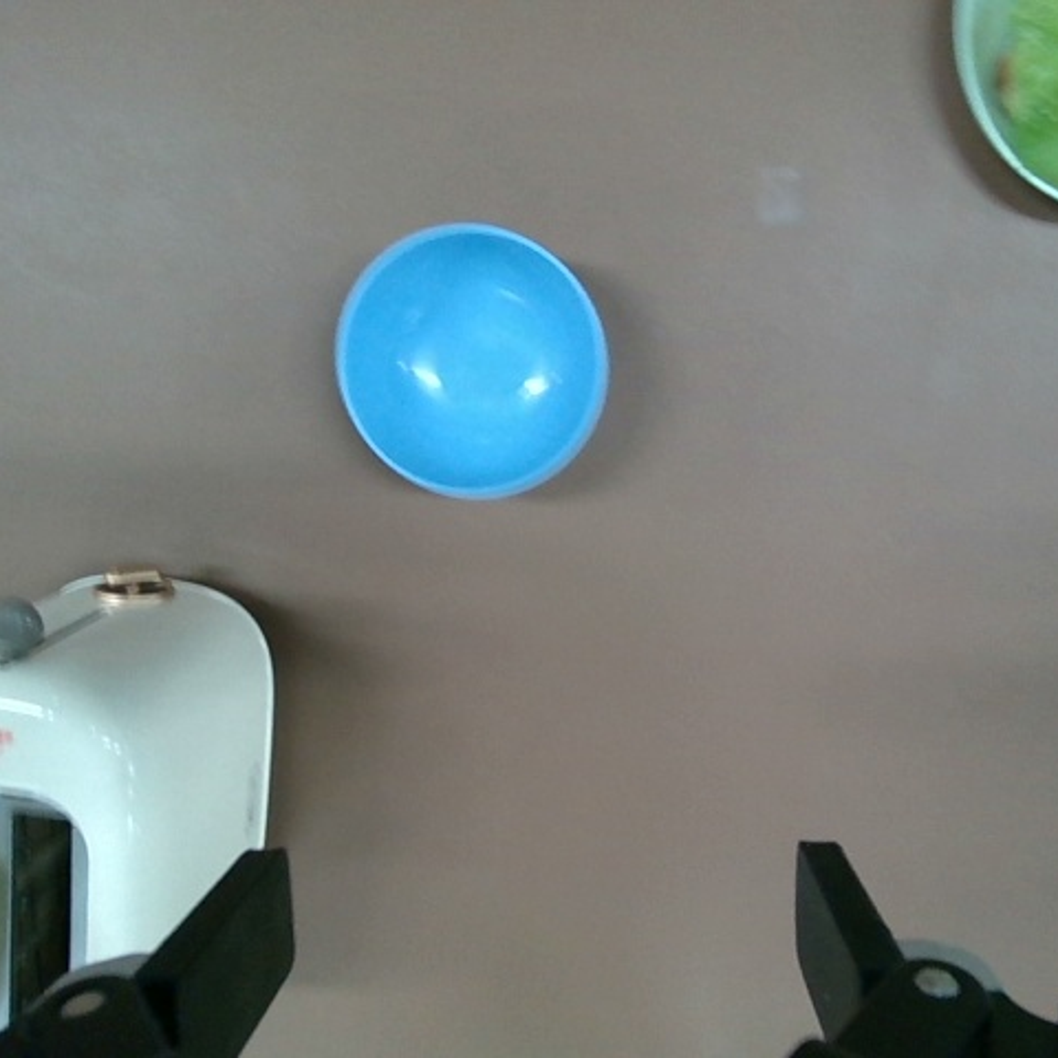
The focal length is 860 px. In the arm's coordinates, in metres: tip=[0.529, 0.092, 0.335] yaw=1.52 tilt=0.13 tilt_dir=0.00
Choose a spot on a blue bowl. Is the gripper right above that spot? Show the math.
Blue bowl: pixel (470, 336)
Spot straight below the gripper: (580, 518)
Error right in the image ≈ -0.058 m
Error up in the image ≈ 0.105 m
Image right, in the arm's axes = (cos(yaw), sin(yaw)) = (cos(1.52), sin(1.52)) = (0.051, 0.999)
Image up, in the arm's axes = (-sin(yaw), cos(yaw)) = (-0.999, 0.051)
Move = error right × image right + error up × image up = -0.058 × (0.051, 0.999) + 0.105 × (-0.999, 0.051) = (-0.108, -0.053) m
Goal = tip + move = (0.529, 0.092) + (-0.108, -0.053) = (0.421, 0.039) m
Distance to move = √((-0.108)² + (-0.053)²) = 0.120 m
Lined up (within 0.02 m)? 0.120 ≥ 0.02, so no
